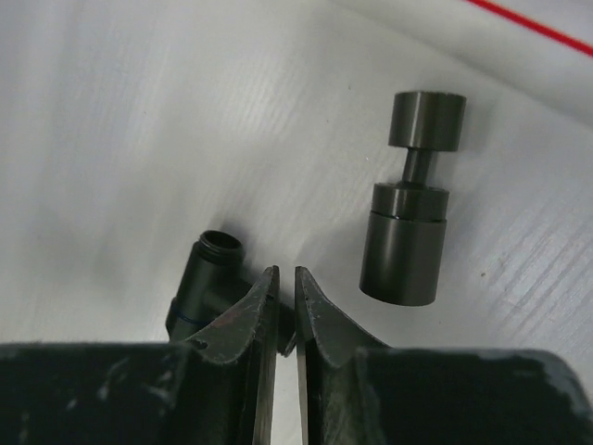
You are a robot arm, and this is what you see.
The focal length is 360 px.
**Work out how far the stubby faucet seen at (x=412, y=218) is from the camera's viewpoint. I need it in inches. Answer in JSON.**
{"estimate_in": 4.7}

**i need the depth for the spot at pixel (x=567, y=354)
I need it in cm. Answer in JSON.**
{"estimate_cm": 12.8}

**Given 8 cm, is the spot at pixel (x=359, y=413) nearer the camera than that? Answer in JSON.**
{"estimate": true}

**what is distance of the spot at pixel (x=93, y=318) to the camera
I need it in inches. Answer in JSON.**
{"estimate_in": 9.1}

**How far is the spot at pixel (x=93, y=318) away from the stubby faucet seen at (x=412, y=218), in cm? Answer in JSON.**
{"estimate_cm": 21.0}

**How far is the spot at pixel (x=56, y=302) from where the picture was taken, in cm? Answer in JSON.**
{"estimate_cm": 24.3}

